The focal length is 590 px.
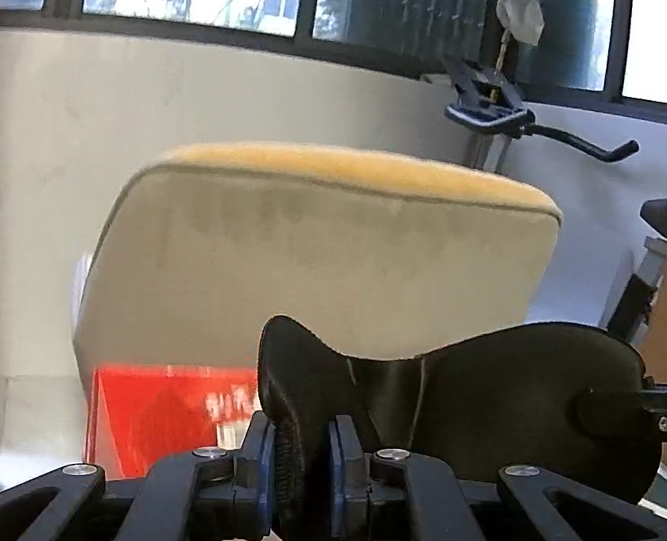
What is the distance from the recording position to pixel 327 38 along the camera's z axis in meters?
1.836

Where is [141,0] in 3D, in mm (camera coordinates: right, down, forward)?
(-553, -800, 1560)

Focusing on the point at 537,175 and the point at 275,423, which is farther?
the point at 537,175

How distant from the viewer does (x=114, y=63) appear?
1461 mm

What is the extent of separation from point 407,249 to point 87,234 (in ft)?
4.267

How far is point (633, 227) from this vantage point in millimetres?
1386

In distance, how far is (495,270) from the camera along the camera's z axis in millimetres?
530

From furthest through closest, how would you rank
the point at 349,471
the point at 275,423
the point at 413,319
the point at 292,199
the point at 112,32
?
the point at 112,32
the point at 413,319
the point at 292,199
the point at 275,423
the point at 349,471

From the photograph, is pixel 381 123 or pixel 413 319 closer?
pixel 413 319

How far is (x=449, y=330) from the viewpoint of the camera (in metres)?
0.553

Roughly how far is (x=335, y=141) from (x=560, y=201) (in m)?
0.697

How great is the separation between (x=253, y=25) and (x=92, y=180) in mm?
682

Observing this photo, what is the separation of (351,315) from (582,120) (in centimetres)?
136.4

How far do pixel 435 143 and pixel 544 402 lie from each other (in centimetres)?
178.6

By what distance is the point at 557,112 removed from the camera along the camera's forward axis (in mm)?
1664

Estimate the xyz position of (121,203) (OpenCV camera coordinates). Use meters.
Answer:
(-0.160, -0.051, 0.428)

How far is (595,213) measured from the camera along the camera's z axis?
1506mm

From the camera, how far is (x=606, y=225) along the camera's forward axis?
4.804 feet

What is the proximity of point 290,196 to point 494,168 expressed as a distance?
4.081 ft

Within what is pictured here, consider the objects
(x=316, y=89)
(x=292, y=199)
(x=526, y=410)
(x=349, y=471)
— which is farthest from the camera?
(x=316, y=89)

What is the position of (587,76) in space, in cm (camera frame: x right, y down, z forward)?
(82.8, -63.0, 174.0)

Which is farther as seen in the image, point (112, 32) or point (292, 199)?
point (112, 32)

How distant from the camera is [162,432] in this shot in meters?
0.466
